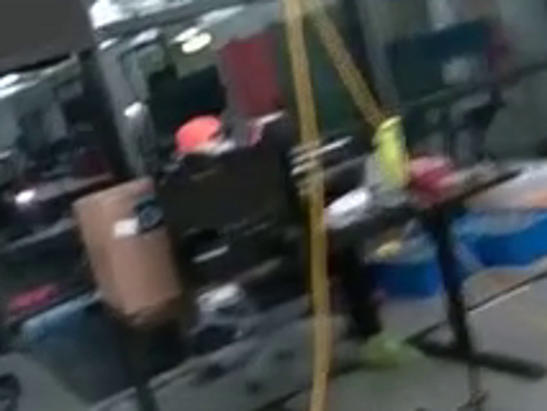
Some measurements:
If you stretched a string from pixel x=494, y=355 straight to pixel x=127, y=253, how long would it be?
Answer: 1.75m
What's the depth to pixel x=347, y=407?
Answer: 3.45m
Does pixel x=412, y=96 sit beyond the 9.2m mark from the camera?
Answer: No
Of pixel x=494, y=355 and pixel x=127, y=253, which lies nearer to the camera?
Answer: Pixel x=127, y=253
Could you check if pixel x=342, y=188 is closer to the camera than 2m?
Answer: No
distance from camera to pixel x=350, y=286?
Answer: 4.05m
In this picture, how far from the camera is pixel x=306, y=217?
Answer: 2.70m
Calculate the distance from pixel x=350, y=286 to pixel x=306, y=217.
Answer: 1.41m
